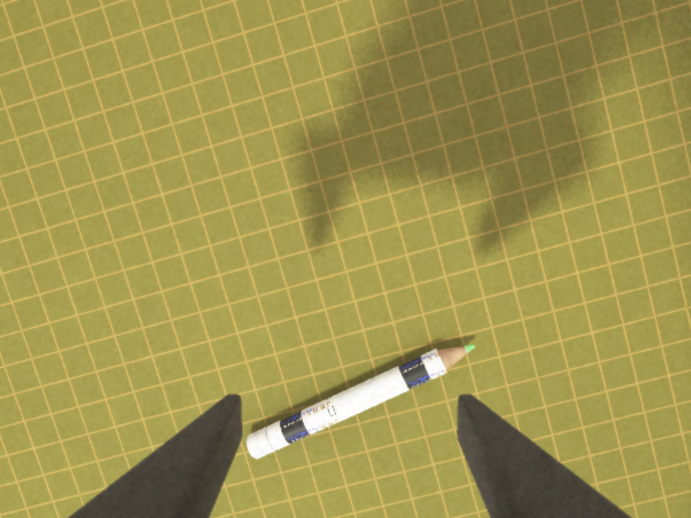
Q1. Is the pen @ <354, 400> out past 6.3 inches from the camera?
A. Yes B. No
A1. A

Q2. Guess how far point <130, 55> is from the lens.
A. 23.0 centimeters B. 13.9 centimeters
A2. A

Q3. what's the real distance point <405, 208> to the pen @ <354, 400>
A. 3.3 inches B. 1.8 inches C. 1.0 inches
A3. A

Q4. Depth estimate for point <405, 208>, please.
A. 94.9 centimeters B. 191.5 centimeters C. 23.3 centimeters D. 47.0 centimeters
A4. C

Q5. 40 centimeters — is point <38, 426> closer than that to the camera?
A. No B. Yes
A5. B

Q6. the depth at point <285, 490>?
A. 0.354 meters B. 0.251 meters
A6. B

